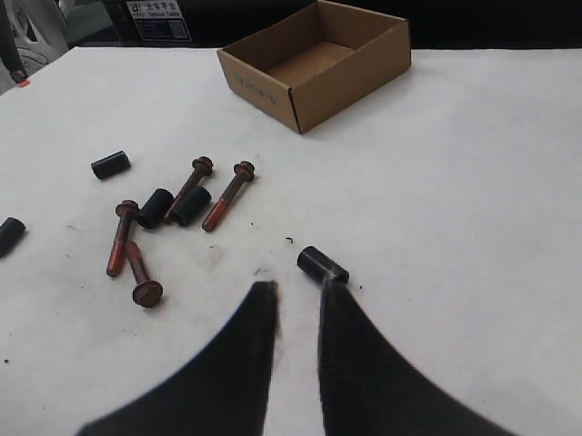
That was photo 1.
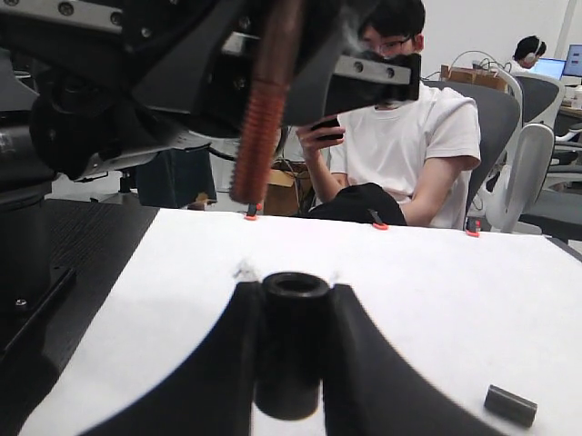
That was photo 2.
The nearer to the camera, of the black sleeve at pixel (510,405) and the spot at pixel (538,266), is the black sleeve at pixel (510,405).
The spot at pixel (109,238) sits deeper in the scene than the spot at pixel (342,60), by 14 in.
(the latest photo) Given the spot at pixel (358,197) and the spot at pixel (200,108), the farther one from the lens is the spot at pixel (358,197).
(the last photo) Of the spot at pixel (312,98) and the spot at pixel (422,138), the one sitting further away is the spot at pixel (422,138).
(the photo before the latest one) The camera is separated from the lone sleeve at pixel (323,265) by 11 in.
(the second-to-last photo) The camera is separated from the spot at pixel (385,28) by 18 in.
